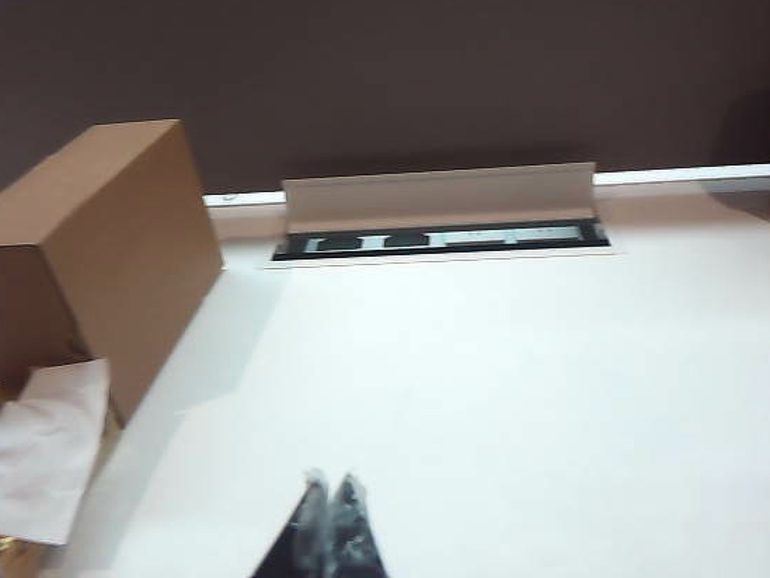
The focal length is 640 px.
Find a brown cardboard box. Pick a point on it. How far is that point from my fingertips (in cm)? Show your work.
Where the fingertips would meet: at (335, 487), depth ≈ 9.6 cm
Brown cardboard box: at (93, 261), depth ≈ 47.6 cm
Ahead = object depth − fingertip depth = 47.6 − 9.6 = 38.0 cm
Right of the fingertips ≈ -21.6 cm
Down from the fingertips ≈ -2.1 cm
Total distance = √(ahead² + right² + down²) = √(38.0² + (-21.6)² + (-2.1)²) = 43.8 cm
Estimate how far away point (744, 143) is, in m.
0.748
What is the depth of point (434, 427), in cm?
48.4
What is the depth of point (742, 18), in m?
0.672
